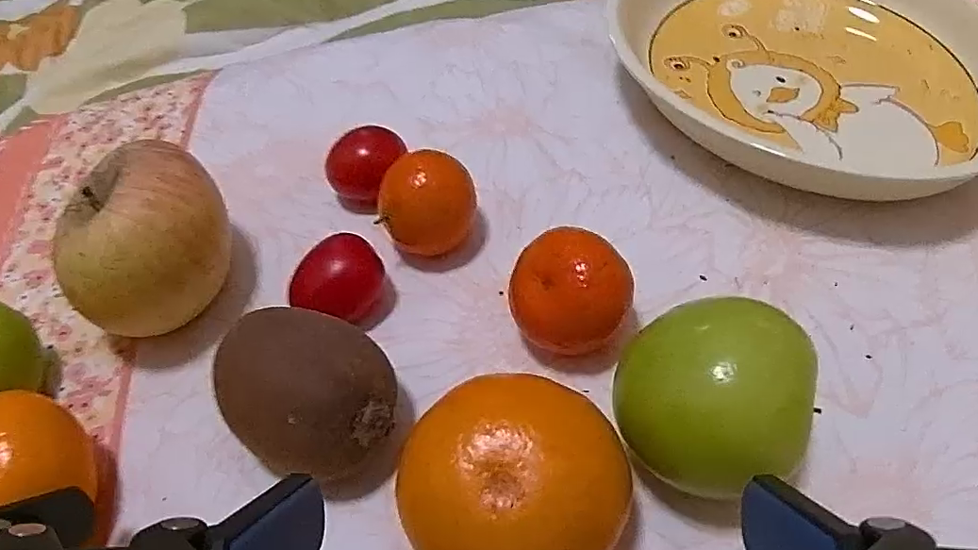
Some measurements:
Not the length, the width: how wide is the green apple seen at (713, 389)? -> roughly 5.2 centimetres
